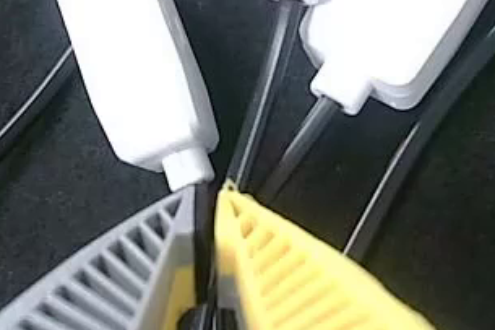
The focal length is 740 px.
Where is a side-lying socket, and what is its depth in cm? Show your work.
Location: (132, 59)
Edges: (83, 83), (189, 43)
Size in pixels = sqrt((189 - 83)^2 + (83 - 43)^2) = 113 px
Actual size ≈ 2.6 cm
Depth = focal length * actual size / size in pixels = 740 * 2.6 / 113 = 17.0 cm
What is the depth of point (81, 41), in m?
0.16
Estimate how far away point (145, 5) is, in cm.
16.2
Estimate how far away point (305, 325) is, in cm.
9.7
